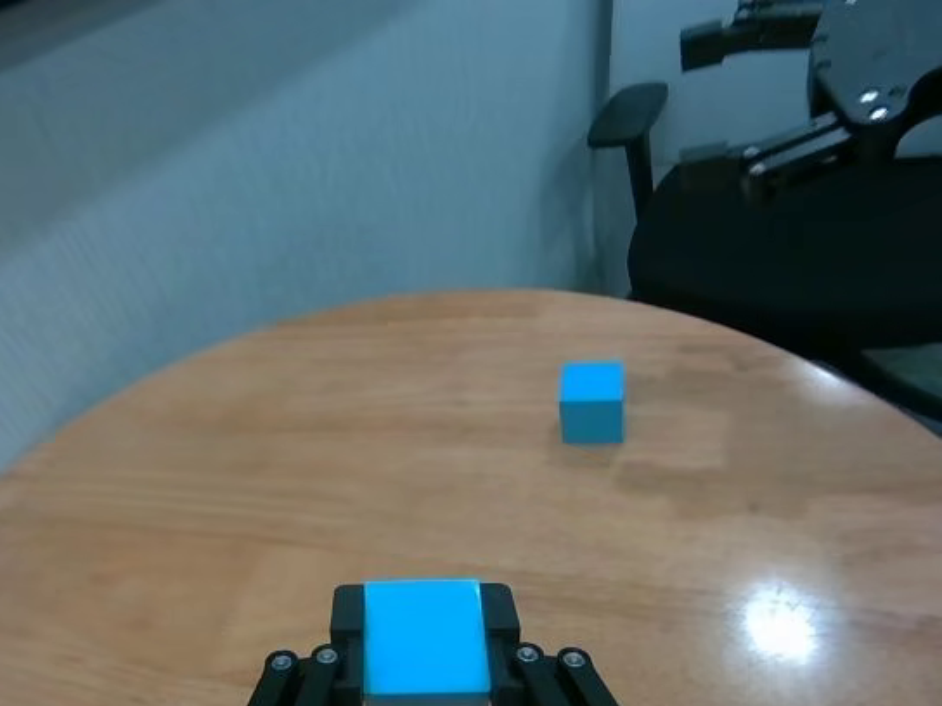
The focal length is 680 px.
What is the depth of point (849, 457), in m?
0.304
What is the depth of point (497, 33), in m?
0.897
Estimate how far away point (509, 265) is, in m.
1.069
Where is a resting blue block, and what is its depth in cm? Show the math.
Pixel: (593, 388)
Opposite edges: (592, 362), (592, 443)
Size in pixels = 443 - 362 = 81 px
Actual size: about 4.1 cm
Distance = focal length * actual size / size in pixels = 680 * 4.1 / 81 = 34.4 cm
